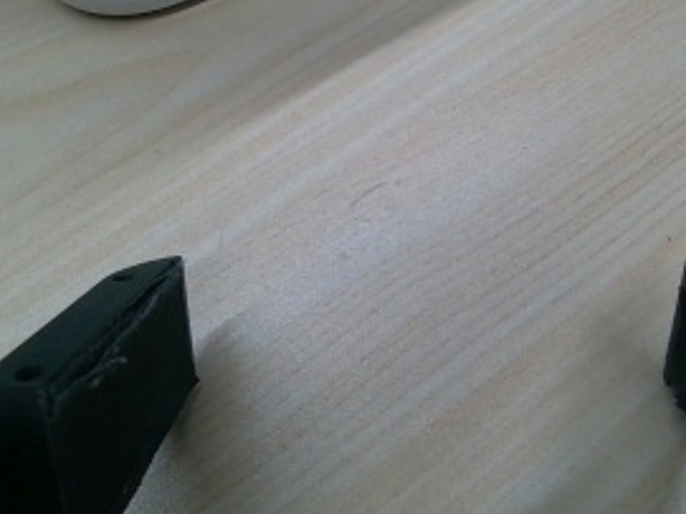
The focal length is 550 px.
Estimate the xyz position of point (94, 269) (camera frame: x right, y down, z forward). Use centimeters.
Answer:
(-5.0, 0.3, 11.4)

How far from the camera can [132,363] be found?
0.072 metres

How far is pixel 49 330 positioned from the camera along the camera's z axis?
0.220 feet

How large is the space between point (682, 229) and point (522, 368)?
0.154 ft

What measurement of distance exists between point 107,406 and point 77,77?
10.3 centimetres

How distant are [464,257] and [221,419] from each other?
55mm

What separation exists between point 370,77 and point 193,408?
0.280 ft

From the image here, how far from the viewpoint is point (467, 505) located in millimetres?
89

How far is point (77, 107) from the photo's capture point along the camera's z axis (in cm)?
13.5

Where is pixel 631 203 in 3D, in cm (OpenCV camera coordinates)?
(6.1, -1.1, 11.3)

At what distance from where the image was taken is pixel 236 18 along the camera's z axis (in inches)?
5.73

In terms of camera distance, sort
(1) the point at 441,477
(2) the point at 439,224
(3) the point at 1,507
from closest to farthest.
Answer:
(3) the point at 1,507
(1) the point at 441,477
(2) the point at 439,224

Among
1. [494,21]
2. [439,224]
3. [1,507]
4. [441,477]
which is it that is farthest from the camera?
[494,21]

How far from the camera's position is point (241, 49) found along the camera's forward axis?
5.53 inches

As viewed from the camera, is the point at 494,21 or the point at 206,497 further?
the point at 494,21

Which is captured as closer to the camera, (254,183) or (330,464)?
(330,464)

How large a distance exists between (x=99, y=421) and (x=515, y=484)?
0.213ft

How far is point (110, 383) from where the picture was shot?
67 millimetres

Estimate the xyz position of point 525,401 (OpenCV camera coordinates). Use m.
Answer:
(0.033, 0.026, 0.096)

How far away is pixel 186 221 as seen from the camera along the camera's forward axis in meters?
0.118

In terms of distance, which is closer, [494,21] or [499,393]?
[499,393]

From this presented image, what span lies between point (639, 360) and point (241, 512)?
0.075 m

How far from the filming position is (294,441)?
0.096 m
